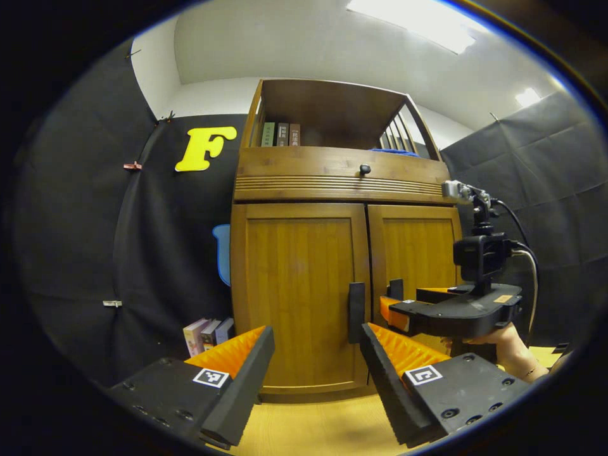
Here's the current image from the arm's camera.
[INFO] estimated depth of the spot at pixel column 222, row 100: 1.06 meters
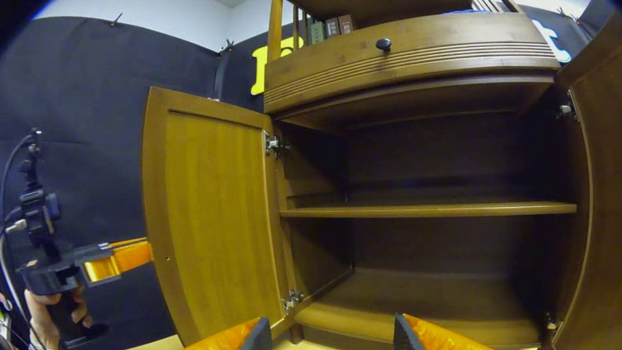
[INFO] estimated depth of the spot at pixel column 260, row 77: 1.02 meters
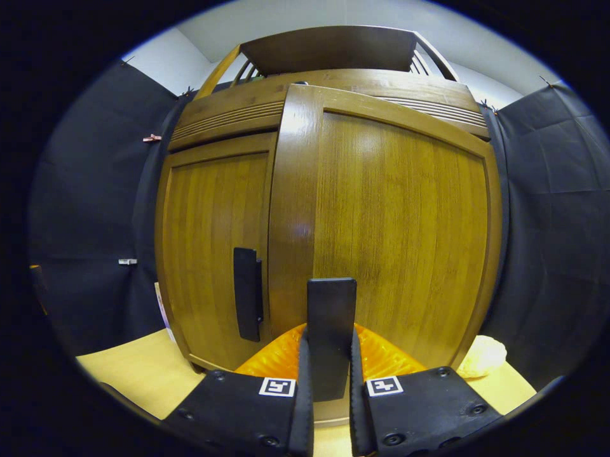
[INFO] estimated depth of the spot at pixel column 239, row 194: 0.26 meters
